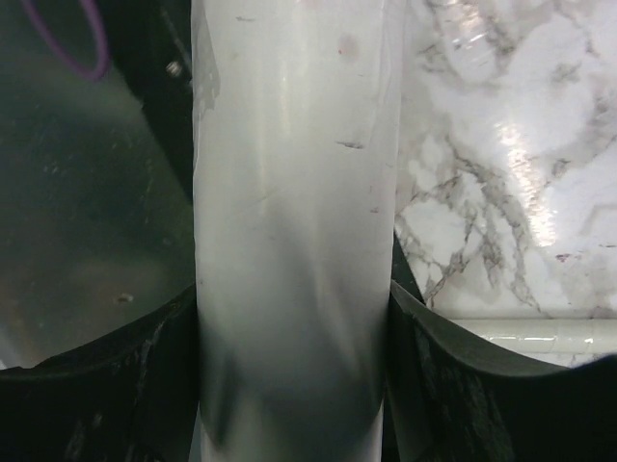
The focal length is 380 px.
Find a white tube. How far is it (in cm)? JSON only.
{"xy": [296, 86], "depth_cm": 8.6}
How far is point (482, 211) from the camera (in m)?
0.28
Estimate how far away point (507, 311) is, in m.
0.31
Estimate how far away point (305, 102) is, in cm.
8.7
